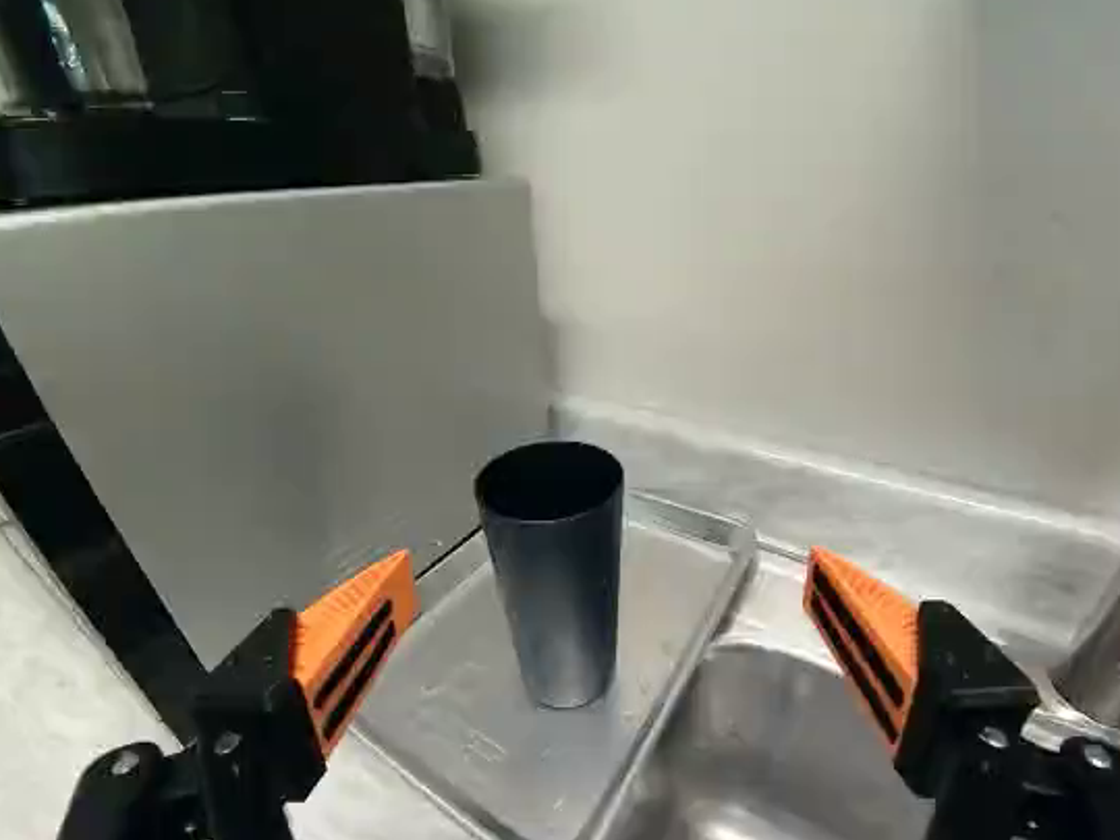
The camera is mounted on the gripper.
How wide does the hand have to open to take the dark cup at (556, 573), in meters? The span of the dark cup at (556, 573) from edge to edge is 0.074 meters.
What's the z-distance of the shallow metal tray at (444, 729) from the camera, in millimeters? From the viewpoint of this photo, the shallow metal tray at (444, 729) is 337 millimeters away.
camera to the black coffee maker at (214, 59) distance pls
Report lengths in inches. In this image, the depth of the black coffee maker at (214, 59) is roughly 9.7 inches.
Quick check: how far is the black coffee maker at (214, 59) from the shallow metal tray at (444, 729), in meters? The black coffee maker at (214, 59) and the shallow metal tray at (444, 729) are 0.414 meters apart.
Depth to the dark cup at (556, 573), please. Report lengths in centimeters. Relative to the camera, the dark cup at (556, 573) sits at a depth of 27.4 centimeters.
